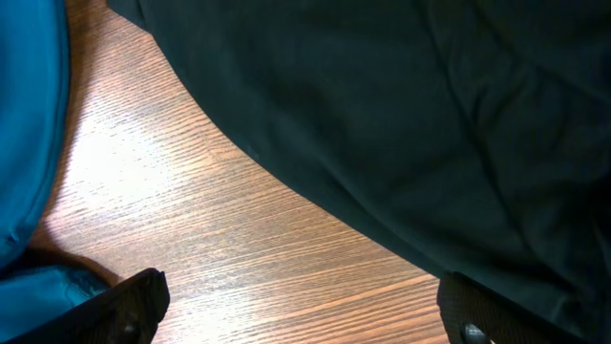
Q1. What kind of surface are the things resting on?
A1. They are resting on a brown surface with a wood grain.

Q2. How far left/right must the TCP travel to sit in line with the black garment seen at [431, 114]? Answer in cm. A rough figure will do. Reply in plain English.
A2. 8 cm to the right or so.

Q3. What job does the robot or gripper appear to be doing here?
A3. It appears to be handling pieces of cloth, perhaps to fold or sort them.

Q4. Estimate how much forward motion is left before the fingertips draw level with the black garment seen at [431, 114]. Answer in cm. A rough figure will do. Reply in plain English.
A4. Estimated 12 cm.

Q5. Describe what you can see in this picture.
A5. A large piece of very dark cloth with a visible seam lies across the upper right of a wood-grain surface, and some blue cloth is at the left edge. Two dark gripper tips reach in from the bottom corners. The wood surface between the cloths is bare, with a soft patch of light shining on it.

